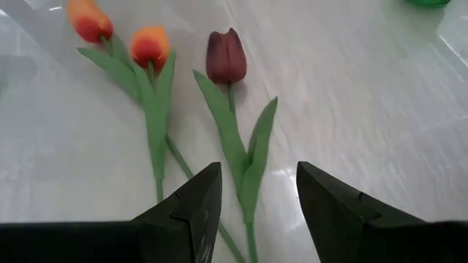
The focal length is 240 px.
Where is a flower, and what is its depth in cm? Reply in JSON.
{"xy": [227, 63], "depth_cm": 19.6}
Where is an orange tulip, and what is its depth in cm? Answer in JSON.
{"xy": [90, 21], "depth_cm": 22.9}
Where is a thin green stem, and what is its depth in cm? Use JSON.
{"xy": [249, 225], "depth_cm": 17.2}
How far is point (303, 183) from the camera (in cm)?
9.6
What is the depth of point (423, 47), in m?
0.226
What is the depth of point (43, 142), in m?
0.211
